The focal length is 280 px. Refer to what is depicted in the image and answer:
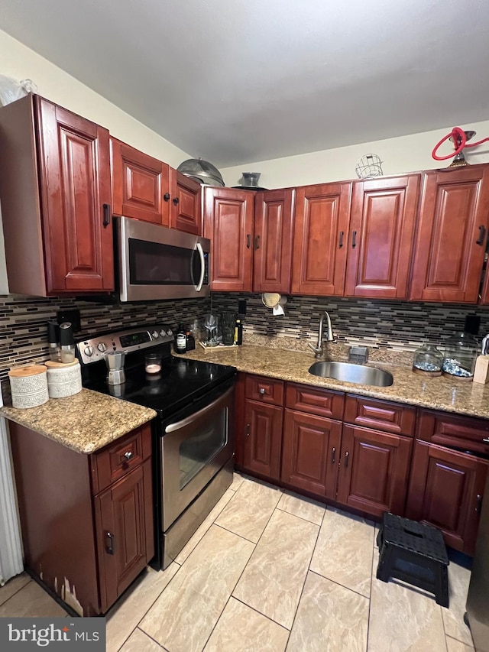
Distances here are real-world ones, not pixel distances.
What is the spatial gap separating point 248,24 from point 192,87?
0.46m

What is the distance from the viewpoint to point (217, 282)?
6.81 ft

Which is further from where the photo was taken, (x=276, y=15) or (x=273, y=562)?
(x=273, y=562)

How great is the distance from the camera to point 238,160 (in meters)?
2.31

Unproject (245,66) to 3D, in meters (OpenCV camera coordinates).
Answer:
(0.01, -1.21, 1.30)

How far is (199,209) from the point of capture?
6.37ft

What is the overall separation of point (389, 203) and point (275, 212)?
730mm

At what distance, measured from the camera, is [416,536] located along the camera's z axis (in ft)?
4.59

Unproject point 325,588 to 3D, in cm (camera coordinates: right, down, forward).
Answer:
(38, 124, 131)

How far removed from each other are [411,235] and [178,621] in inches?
88.3

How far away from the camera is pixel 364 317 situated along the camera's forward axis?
209 centimetres

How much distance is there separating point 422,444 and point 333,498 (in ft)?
2.15

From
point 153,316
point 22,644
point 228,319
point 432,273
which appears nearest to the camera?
point 22,644

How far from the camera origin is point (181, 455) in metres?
1.42

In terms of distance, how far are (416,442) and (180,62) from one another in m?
2.21

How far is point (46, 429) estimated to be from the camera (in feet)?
3.35

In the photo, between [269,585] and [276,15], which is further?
[269,585]

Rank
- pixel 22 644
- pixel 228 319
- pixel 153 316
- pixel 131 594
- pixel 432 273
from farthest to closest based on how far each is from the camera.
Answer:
pixel 228 319 > pixel 153 316 > pixel 432 273 > pixel 131 594 > pixel 22 644

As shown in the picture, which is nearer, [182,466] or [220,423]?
[182,466]

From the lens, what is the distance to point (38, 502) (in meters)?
1.22

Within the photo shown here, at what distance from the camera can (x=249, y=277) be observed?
6.92 ft

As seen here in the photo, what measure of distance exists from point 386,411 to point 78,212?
181cm

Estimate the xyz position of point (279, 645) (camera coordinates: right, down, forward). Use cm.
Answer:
(14, 126, 110)
